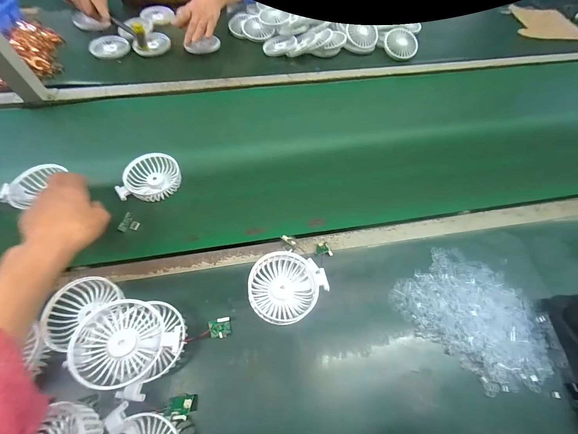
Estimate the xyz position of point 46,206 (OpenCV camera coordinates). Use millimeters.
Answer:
(-282, -13, 309)

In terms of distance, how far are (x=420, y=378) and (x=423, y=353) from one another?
0.031 m

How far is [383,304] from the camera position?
379 millimetres

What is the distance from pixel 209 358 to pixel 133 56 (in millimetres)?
721

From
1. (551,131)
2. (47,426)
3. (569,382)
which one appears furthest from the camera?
(551,131)

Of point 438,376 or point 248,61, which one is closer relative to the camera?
point 438,376

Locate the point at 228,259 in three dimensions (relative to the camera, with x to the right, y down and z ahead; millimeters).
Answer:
(-93, 65, 409)

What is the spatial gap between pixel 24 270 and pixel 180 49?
650mm

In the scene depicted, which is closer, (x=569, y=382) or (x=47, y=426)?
(x=47, y=426)

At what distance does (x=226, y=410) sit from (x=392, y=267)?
29.4 centimetres

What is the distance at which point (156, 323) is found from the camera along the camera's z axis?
336 millimetres

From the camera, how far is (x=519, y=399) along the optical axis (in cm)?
33.7

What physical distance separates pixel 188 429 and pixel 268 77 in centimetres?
67.9

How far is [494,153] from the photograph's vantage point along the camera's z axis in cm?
61.0

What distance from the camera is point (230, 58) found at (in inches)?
27.59

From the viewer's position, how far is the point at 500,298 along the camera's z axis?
1.238 feet

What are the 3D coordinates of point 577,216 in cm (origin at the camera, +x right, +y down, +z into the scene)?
(49.9, -0.1, 46.0)

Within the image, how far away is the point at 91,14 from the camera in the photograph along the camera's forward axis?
0.658 m

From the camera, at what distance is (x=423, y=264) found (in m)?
0.411

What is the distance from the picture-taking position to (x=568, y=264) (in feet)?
1.369

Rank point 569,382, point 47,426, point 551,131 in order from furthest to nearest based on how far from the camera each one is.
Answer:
point 551,131
point 569,382
point 47,426

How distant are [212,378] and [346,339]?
181 millimetres
